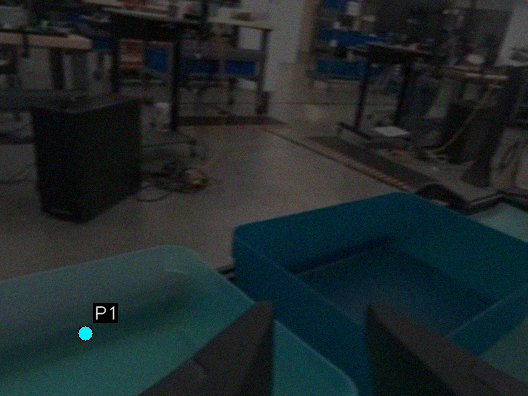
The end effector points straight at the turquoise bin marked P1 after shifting 154 mm to the left and 118 mm down.
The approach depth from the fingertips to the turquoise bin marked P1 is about 184 mm.
